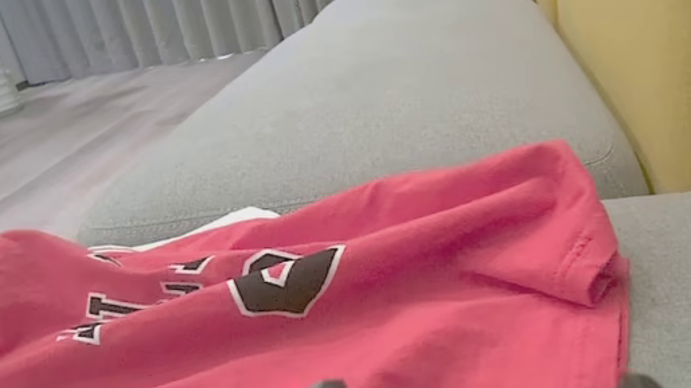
Along the camera's viewing axis, the spot at pixel (628, 15) is 68.5 centimetres out.
The spot at pixel (6, 20) appears at a camera distance of 417.8 centimetres.
Relative to the spot at pixel (604, 238), the spot at pixel (284, 198) is further back by 36.6 centimetres.
